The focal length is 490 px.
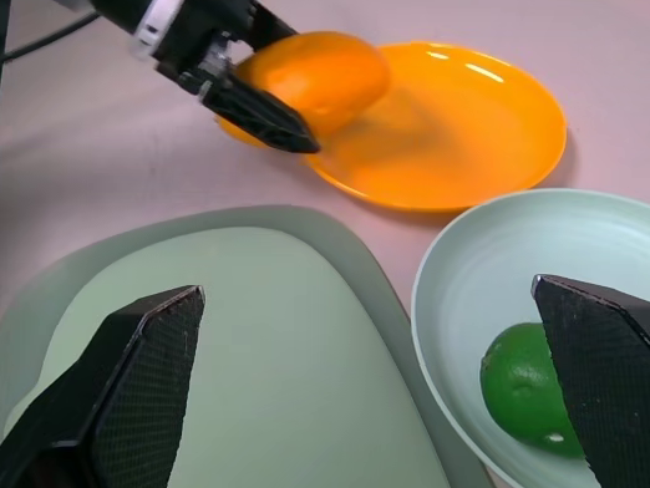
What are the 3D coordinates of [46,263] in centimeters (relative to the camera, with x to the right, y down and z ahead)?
(-17.1, 1.2, 30.0)

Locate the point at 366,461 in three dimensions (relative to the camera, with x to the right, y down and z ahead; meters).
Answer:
(0.018, 0.093, 0.206)

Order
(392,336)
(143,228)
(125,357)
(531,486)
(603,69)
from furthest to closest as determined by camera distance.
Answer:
(603,69)
(143,228)
(392,336)
(531,486)
(125,357)

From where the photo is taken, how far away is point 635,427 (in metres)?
0.07

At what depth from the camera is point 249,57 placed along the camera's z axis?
0.942ft

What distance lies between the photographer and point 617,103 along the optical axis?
1.264 ft

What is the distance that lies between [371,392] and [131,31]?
0.701 feet

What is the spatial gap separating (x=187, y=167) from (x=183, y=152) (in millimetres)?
18

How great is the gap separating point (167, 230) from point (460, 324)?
0.607 feet

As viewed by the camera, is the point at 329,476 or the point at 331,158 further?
the point at 331,158

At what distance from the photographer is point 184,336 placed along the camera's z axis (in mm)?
90

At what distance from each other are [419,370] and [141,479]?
179 millimetres

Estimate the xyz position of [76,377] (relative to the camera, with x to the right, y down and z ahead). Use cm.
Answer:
(-3.3, 1.8, 6.5)

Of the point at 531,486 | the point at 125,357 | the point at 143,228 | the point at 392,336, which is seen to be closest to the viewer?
the point at 125,357

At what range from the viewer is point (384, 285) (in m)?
0.27

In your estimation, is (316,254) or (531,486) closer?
(531,486)

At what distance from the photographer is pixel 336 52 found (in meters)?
0.28

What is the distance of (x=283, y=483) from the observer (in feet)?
0.67

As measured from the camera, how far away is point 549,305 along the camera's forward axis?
0.10m

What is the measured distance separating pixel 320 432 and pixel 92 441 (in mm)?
171

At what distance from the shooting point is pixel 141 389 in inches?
2.74

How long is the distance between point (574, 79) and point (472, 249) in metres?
0.23

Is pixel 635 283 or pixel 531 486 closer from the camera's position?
pixel 531 486
